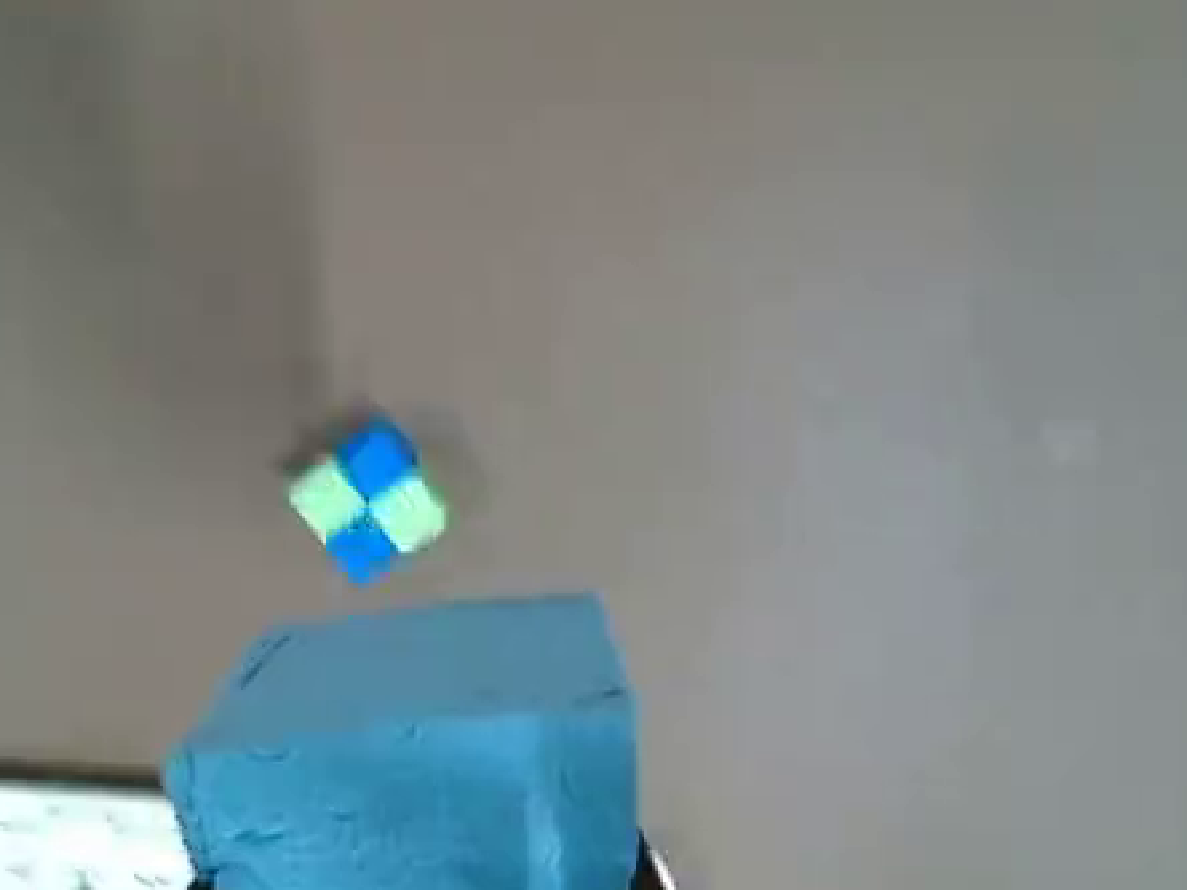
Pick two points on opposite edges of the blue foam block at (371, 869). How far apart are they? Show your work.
Actual size ≈ 5.2 cm
Edges: (209, 878), (633, 857)
Apparent size = sqrt((633 - 209)^2 + (878 - 857)^2) = 425 px
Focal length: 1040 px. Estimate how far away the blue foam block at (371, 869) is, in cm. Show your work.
Distance from the camera = focal length * actual size / apparent size = 1040 * 5.2 / 425 = 12.7 cm
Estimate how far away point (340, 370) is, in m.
0.349
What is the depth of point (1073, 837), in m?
0.385
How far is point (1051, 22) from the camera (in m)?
0.314
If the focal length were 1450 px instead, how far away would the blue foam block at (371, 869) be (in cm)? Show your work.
Distance from the camera = focal length * actual size / apparent size = 1450 * 5.2 / 425 = 17.7 cm
